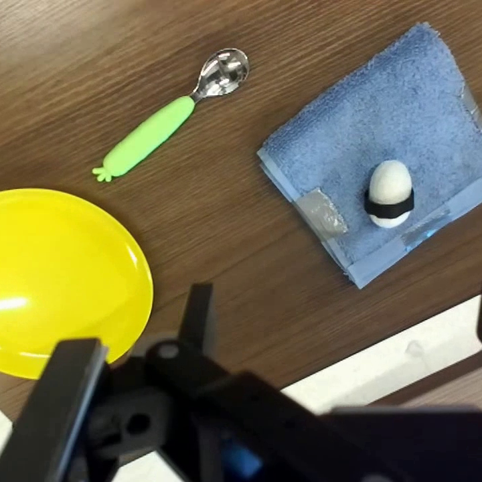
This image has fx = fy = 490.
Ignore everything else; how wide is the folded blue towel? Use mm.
173 mm
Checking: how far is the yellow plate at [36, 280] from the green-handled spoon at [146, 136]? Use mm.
168 mm
